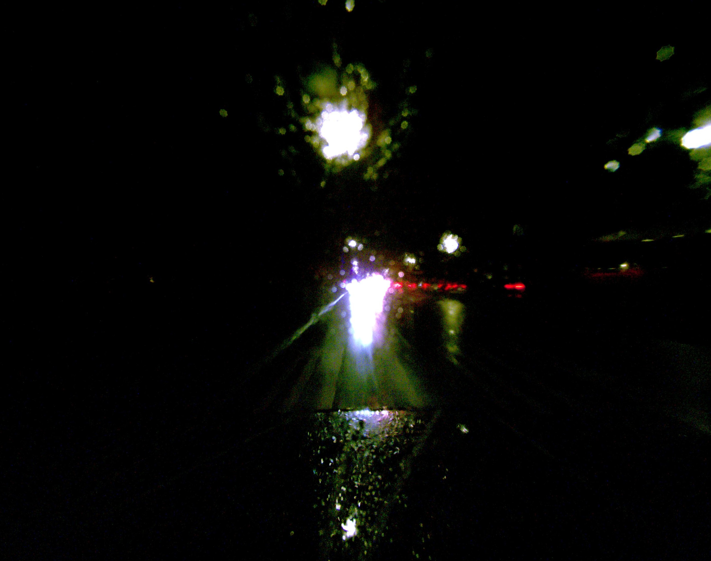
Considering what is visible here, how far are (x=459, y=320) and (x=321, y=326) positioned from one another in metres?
5.71

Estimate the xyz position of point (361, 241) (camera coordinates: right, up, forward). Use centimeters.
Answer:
(50, 472, 2842)

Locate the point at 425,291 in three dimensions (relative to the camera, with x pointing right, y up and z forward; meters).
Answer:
(8.60, -1.07, 31.54)

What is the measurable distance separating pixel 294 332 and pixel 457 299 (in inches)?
564

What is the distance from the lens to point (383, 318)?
37.1ft

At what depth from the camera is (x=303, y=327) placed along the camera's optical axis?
28.9 feet

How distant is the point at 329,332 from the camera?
8318 millimetres

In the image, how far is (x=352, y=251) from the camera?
1921 inches

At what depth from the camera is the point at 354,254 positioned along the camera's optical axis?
49.2 meters

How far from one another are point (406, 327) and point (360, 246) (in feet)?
71.5

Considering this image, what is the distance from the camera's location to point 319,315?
38.3ft

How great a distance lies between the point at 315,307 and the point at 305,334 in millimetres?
6555

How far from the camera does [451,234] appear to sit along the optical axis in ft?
262

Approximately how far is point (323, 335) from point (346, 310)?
23.3ft

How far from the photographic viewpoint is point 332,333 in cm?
817

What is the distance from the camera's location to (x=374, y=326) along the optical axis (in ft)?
31.2

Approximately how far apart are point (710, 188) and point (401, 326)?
32.1 m

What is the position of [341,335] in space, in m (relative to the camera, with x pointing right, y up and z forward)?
(-0.46, -1.62, 7.65)
